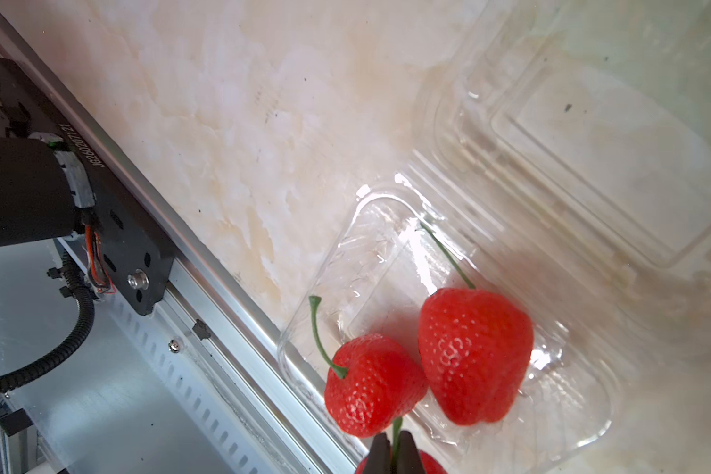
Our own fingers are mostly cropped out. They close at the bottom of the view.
In the pointing direction, the distance still to close between the jaws and the metal rail at pixel column 227, row 301 is 4.1 inches.
Centering the tool tip on the metal rail at pixel column 227, row 301 calls for a sideways translation of 3.9 inches to the left.
